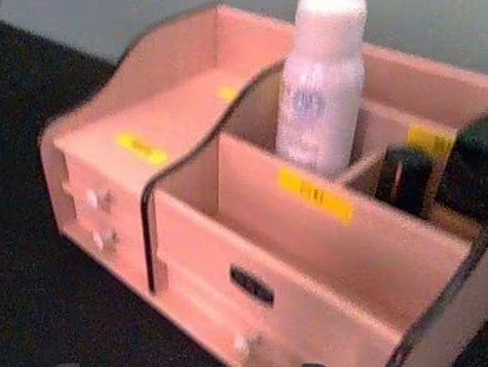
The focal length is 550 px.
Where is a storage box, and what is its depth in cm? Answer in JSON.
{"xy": [185, 183], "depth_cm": 34.1}
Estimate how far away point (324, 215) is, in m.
0.305
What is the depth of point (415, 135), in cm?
30.5
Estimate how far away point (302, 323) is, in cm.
27.0
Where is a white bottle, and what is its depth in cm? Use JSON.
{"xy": [324, 72], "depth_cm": 28.2}
